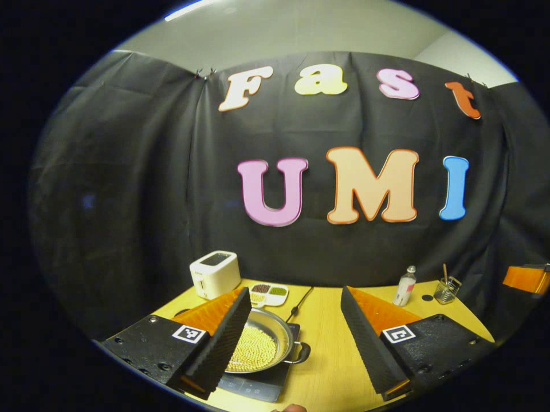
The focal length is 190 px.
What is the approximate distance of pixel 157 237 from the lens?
0.719 metres

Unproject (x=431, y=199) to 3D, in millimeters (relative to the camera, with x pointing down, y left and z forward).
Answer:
(-32, -600, 517)

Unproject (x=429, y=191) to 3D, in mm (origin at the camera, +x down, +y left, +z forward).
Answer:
(-70, -588, 518)

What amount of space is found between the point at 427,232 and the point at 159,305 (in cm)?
127.2

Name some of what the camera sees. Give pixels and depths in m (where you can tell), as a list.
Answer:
- black cable [301, 304]
- black induction cooktop [259, 388]
- small bottle [405, 285]: 0.442 m
- yellow table [325, 343]: 0.354 m
- silver pot [267, 346]: 0.322 m
- white toaster [215, 274]: 0.584 m

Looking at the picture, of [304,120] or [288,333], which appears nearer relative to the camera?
[288,333]

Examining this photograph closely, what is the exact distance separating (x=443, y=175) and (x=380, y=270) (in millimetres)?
522

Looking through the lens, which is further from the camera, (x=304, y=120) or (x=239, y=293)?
(x=304, y=120)

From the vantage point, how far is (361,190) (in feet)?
1.933

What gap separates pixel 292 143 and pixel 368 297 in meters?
0.650

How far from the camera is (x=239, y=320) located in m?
0.107

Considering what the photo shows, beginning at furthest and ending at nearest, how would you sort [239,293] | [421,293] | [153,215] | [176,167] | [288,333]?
[176,167], [153,215], [421,293], [288,333], [239,293]

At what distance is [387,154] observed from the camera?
0.550m

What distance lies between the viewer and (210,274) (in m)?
0.567

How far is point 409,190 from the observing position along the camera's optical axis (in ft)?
1.760

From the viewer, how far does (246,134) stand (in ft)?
2.382

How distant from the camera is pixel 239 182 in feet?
2.492

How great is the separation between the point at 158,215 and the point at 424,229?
1143 mm
